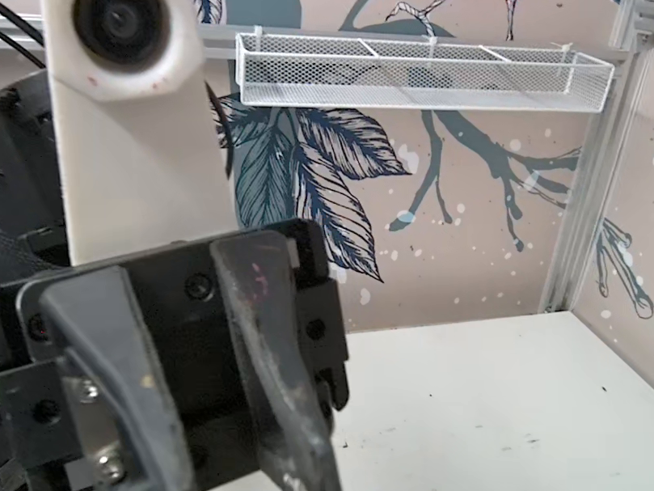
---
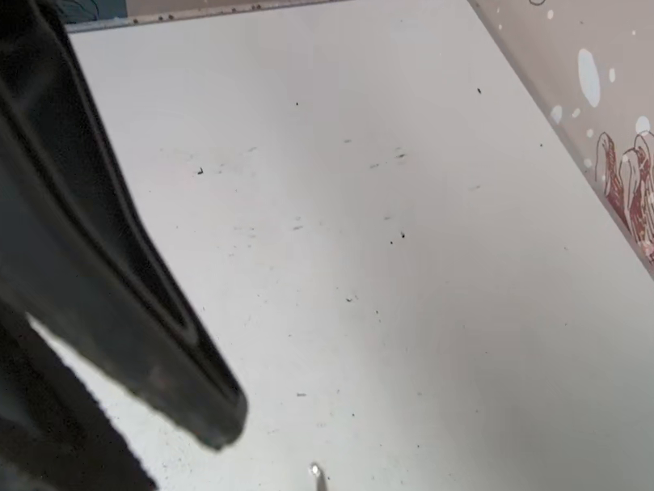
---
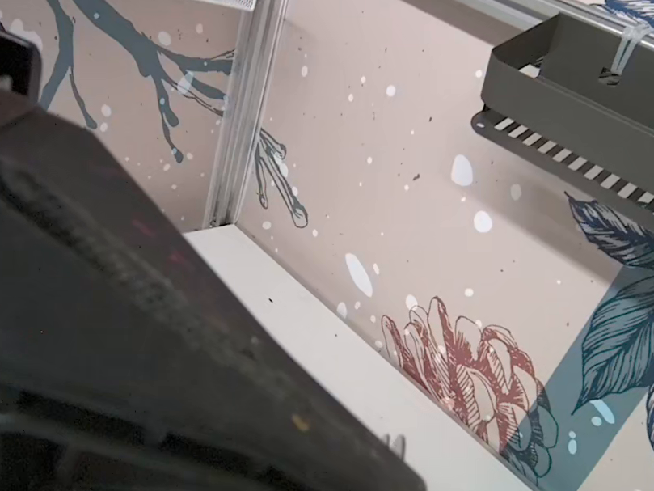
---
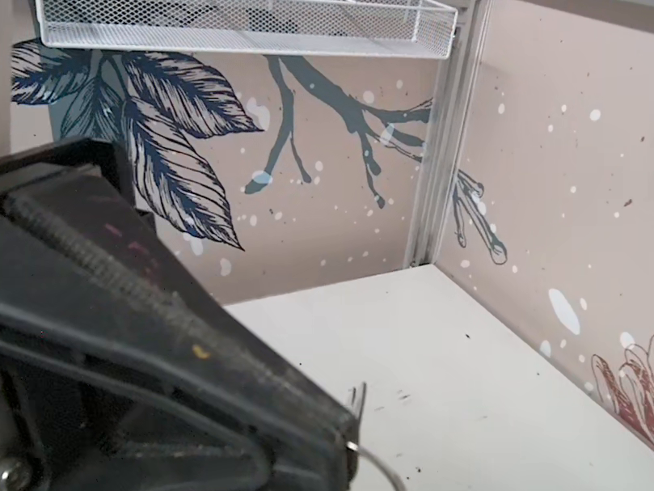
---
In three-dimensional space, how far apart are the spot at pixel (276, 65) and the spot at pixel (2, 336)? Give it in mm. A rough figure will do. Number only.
663

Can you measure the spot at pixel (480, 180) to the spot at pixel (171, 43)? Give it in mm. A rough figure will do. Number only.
479

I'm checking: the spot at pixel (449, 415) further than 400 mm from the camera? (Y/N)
Y

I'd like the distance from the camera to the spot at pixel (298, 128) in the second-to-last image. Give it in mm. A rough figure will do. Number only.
806

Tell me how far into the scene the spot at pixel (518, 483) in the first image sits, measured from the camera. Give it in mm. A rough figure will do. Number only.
563

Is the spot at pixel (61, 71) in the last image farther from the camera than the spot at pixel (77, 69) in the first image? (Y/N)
Y

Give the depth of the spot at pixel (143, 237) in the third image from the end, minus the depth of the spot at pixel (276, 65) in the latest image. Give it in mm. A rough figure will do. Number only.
-628

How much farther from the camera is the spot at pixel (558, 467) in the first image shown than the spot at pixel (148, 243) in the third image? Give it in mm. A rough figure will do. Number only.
508

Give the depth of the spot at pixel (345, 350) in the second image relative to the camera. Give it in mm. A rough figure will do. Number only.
488

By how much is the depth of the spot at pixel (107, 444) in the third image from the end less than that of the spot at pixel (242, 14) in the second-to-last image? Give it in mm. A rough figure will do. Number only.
703

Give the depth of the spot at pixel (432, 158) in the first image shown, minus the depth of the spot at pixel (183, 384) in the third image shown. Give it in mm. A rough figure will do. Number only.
723

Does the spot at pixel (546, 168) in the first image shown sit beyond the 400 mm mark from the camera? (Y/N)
Y

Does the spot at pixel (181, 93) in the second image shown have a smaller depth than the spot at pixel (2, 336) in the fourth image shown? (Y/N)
N

